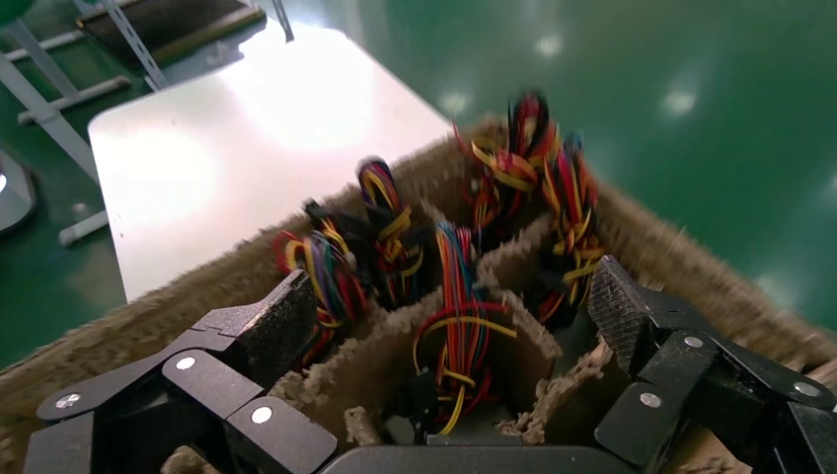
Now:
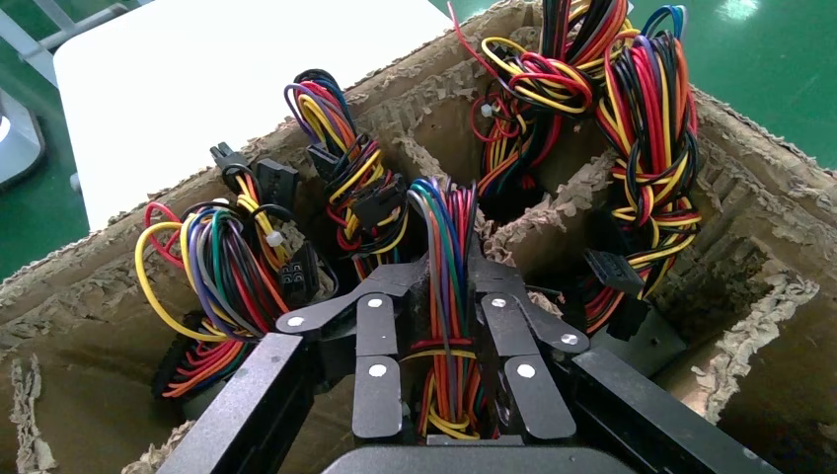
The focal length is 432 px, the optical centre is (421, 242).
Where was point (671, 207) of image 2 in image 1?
[586, 242]
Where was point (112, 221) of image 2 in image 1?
[239, 246]
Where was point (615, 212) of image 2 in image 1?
[554, 248]
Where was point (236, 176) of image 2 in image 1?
[321, 220]
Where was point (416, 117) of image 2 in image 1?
[429, 187]
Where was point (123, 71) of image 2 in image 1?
[153, 140]
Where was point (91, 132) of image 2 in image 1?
[122, 191]
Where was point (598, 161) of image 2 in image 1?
[543, 217]
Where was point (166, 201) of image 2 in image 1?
[273, 234]
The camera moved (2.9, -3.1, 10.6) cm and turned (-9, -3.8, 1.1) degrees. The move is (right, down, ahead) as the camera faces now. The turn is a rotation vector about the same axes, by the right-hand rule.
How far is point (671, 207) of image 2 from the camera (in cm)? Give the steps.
In image 1: (586, 242)
Lens distortion: small
Without the rotation = (586, 242) rotated by (9, 3.8, -1.1) degrees = (622, 169)
Parallax in x = 622 − 671 = -49 px
Pixels from centre = 622 − 421 = 201 px
Depth = (focal length × move right − pixels from centre × move ahead) ÷ parallax = (432 × 2.9 − 201 × 10.6) ÷ (-49) = (1252.8 − 2130.6) ÷ (-49) = -877.8 ÷ (-49) = 17.9 cm
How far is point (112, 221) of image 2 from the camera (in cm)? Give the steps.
In image 1: (239, 246)
Lens distortion: small
Without the rotation = (239, 246) rotated by (9, 3.8, -1.1) degrees = (270, 182)
Parallax in x = 270 − 112 = 158 px
Pixels from centre = 270 − 421 = -151 px
Depth = (focal length × move right − pixels from centre × move ahead) ÷ parallax = (432 × 2.9 − (-151) × 10.6) ÷ 158 = (1252.8 − (-1600.6)) ÷ 158 = 2853.4 ÷ 158 = 18.1 cm
